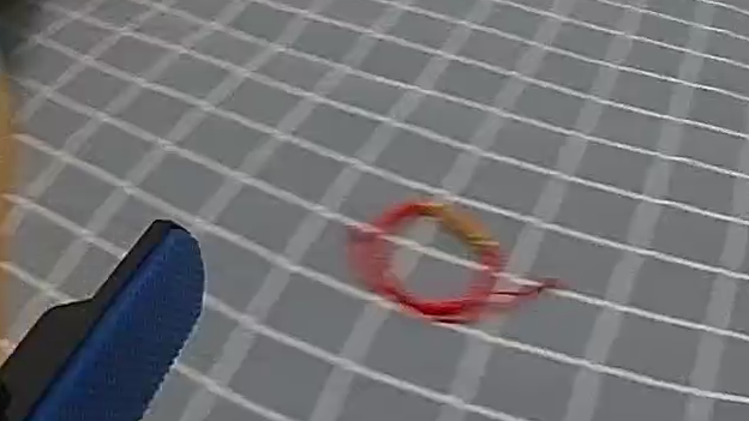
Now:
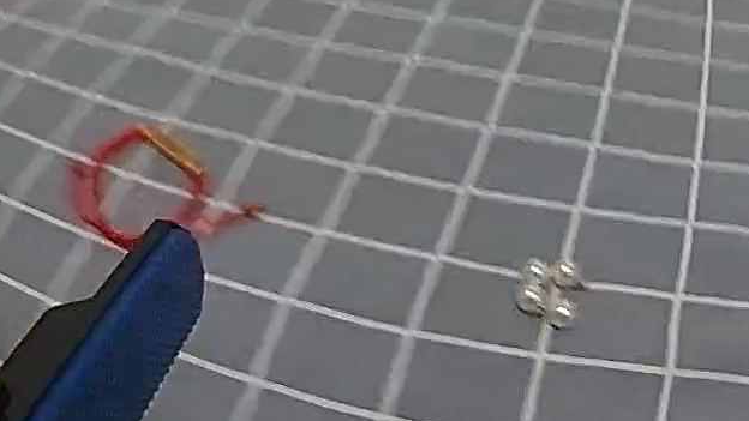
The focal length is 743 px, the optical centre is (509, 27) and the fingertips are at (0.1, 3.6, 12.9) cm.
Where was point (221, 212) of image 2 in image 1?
[518, 286]
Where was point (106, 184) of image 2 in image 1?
[388, 252]
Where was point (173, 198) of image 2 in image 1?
[464, 270]
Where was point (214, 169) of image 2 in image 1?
[502, 245]
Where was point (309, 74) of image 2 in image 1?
[576, 162]
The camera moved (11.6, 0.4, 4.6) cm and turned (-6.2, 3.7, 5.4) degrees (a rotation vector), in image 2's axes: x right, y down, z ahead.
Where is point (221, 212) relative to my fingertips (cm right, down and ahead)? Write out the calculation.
In image 1: (518, 286)
Lens distortion: too large to triangulate
Estimated depth ≈ 29.5 cm
Right of the camera ≈ -12.4 cm
Down from the camera ≈ 8.0 cm
From the fingertips = (right, down, depth) − fingertips = (-12.4, 8.0, 29.5) − (0.1, 3.6, 12.9) = (-12.5, 4.4, 16.6) cm
Is that point where the fingertips would close? no
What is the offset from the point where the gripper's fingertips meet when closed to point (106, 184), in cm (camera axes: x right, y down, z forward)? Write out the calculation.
In image 1: (388, 252)
Lens distortion: too large to triangulate
Estimated depth ≈ 29.9 cm
Right of the camera ≈ -18.5 cm
Down from the camera ≈ 7.2 cm
From the fingertips = (right, down, depth) − fingertips = (-18.5, 7.2, 29.9) − (0.1, 3.6, 12.9) = (-18.6, 3.6, 17.0) cm
Is that point where the fingertips would close? no
